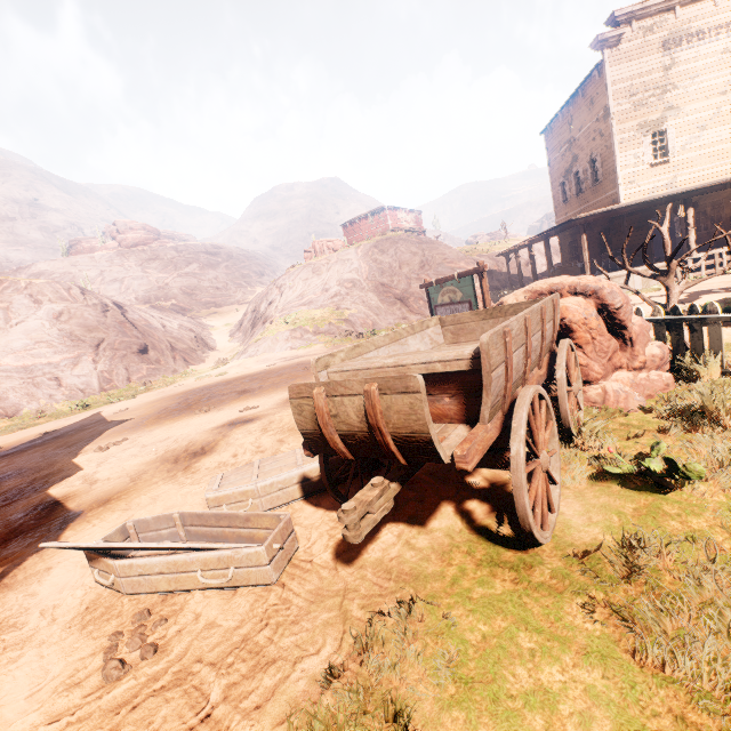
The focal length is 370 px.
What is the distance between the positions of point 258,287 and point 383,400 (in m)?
63.9

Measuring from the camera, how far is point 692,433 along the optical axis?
369cm

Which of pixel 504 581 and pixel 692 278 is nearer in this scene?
pixel 504 581

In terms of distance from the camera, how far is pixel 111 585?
10.6 feet

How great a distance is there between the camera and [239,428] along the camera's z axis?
7.55m

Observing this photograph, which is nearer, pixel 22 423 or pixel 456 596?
pixel 456 596

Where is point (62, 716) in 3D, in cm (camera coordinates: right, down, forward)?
(-184, 213, 221)

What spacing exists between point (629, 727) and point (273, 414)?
748 cm

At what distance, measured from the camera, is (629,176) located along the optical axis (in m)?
18.7

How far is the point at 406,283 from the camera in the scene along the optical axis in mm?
30938

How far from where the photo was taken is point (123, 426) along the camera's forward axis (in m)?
12.0

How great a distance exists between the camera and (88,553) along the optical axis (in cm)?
341

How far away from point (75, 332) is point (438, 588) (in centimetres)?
3199

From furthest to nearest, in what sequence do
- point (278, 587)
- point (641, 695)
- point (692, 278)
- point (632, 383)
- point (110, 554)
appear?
point (692, 278) → point (632, 383) → point (110, 554) → point (278, 587) → point (641, 695)

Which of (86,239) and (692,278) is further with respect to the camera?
(86,239)

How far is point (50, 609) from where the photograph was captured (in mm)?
3299

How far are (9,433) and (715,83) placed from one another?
3740 centimetres

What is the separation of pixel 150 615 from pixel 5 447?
15740 millimetres

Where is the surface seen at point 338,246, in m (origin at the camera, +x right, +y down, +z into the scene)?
(-2.83, -12.58, 38.53)

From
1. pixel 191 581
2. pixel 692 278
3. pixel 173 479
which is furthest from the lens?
pixel 692 278

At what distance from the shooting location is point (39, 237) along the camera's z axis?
72000mm

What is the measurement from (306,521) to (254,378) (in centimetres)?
1381

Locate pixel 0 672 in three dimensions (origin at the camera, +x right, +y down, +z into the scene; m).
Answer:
(-2.67, 2.25, 2.68)
